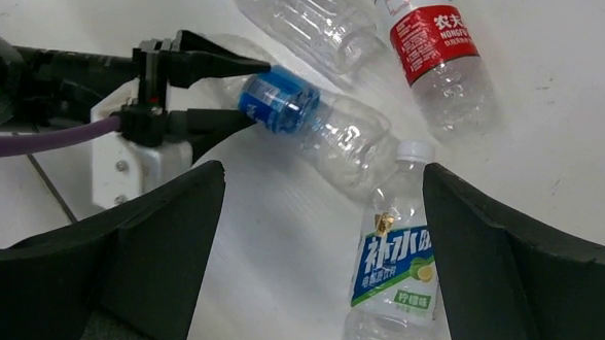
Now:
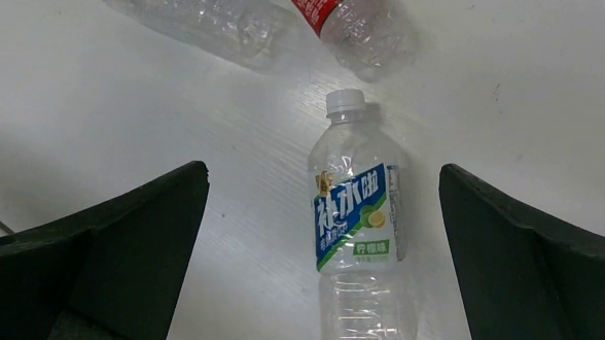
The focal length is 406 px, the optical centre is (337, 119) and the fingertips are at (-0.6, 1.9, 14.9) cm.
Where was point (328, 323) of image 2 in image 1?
out of view
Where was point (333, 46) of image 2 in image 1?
[421, 97]
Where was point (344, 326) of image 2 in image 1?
out of view
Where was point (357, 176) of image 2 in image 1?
[417, 227]
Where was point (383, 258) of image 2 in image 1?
[421, 312]
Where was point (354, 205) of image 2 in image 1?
[408, 253]
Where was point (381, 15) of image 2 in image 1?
[472, 84]
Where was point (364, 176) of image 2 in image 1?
[424, 229]
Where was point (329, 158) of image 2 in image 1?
[393, 201]
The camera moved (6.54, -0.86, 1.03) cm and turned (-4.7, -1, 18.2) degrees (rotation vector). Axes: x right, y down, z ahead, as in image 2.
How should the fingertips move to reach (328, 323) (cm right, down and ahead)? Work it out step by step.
Match in image 1: out of view, so can't triangulate
Depth ≈ 27.8 cm
Right of the camera = (x - centre x) * depth / focal length = (328 - 337) * 27.8 / 406 = -0.6 cm
Down from the camera = (y - centre y) * depth / focal length = (323 - 119) * 27.8 / 406 = 14.0 cm
Offset = (right, down, depth) - fingertips = (-0.6, 14.0, 27.8) - (-0.6, 1.9, 14.9) = (0.0, 12.1, 12.9) cm
Would the fingertips close on that exact spot? no
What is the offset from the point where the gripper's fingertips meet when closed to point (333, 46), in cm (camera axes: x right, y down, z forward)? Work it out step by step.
Match in image 1: (421, 97)
Lens distortion: small
Corrected for the turn = (421, 97) rotated by (4.7, 1, -18.2) degrees = (413, 37)
Disparity in x = 413 - 333 = 80 px
Pixels from centre = 413 - 337 = 76 px
Depth = (focal length * move right - pixels from centre * move ahead) / disparity = (406 * 6.54 - 76 * 1.03) / 80 = (2655.24 - 78.28) / 80 = 2576.96 / 80 = 32.2 cm
Right of the camera = (x - centre x) * depth / focal length = (333 - 337) * 32.2 / 406 = -0.3 cm
Down from the camera = (y - centre y) * depth / focal length = (46 - 119) * 32.2 / 406 = -5.8 cm
Offset = (right, down, depth) - fingertips = (-0.3, -5.8, 32.2) - (-0.6, 1.9, 14.9) = (0.3, -7.7, 17.3) cm
Would the fingertips close on that exact spot? no
